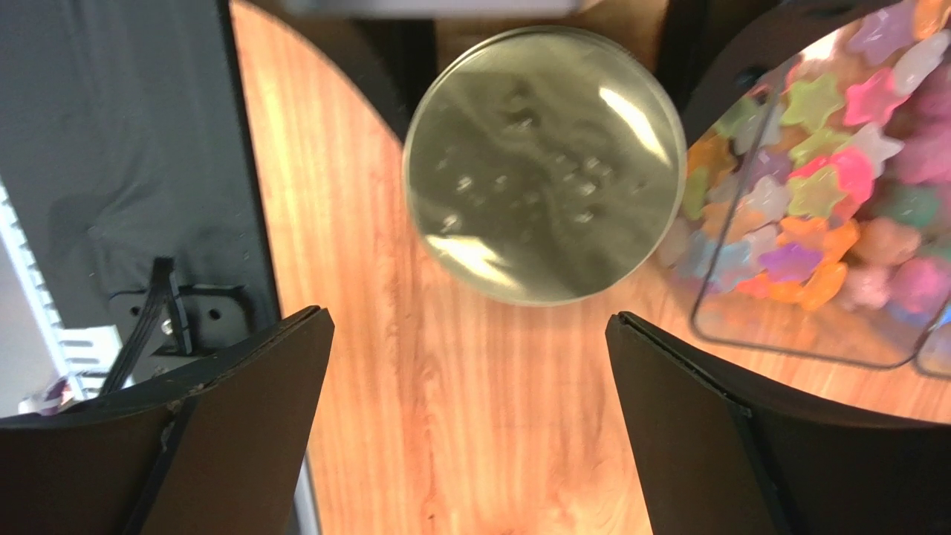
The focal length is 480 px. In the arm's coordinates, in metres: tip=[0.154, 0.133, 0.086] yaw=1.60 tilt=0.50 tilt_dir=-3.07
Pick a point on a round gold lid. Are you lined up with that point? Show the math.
Round gold lid: at (546, 153)
Spot straight below the gripper: (473, 239)
Error right in the picture ≈ 0.022 m
Error up in the picture ≈ 0.050 m
Picture right, in the arm's axes = (cos(yaw), sin(yaw)) = (cos(1.60), sin(1.60)) = (-0.029, 1.000)
Picture up, in the arm's axes = (-sin(yaw), cos(yaw)) = (-1.000, -0.029)
Move = error right * picture right + error up * picture up = 0.022 * (-0.029, 1.000) + 0.050 * (-1.000, -0.029) = (-0.051, 0.021) m
Target = tip + move = (0.154, 0.133) + (-0.051, 0.021) = (0.103, 0.154) m
Length of the move = sqrt((-0.051)^2 + 0.021^2) = 0.055 m
Lined up (within 0.02 m)? 0.055 >= 0.02, so no
